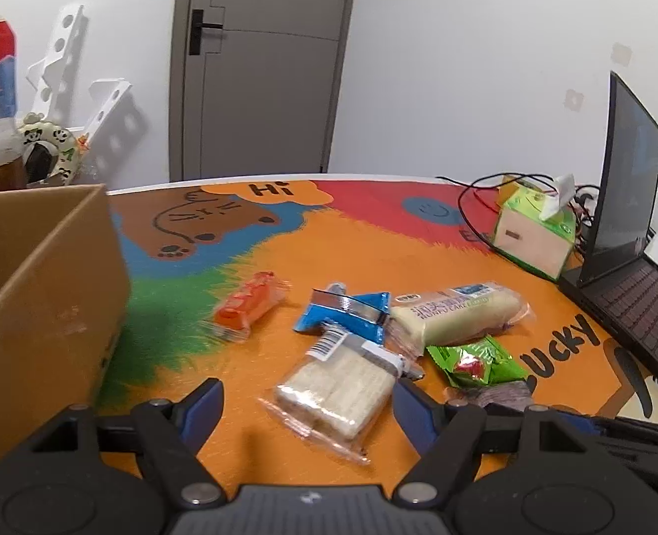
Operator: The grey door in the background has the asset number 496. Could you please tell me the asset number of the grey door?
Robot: It is 496.
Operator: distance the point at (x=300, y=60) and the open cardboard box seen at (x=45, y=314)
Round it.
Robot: approximately 1.92m
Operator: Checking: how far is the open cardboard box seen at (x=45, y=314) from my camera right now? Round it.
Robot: approximately 0.12m
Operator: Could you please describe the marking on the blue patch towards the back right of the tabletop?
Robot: It has a simple smiley face drawn on it.
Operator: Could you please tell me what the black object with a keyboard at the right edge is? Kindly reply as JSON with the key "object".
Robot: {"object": "laptop"}
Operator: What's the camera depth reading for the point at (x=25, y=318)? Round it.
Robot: approximately 0.10m
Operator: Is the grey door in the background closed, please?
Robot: Yes, it is closed.
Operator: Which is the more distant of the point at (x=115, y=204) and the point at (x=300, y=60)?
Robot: the point at (x=300, y=60)
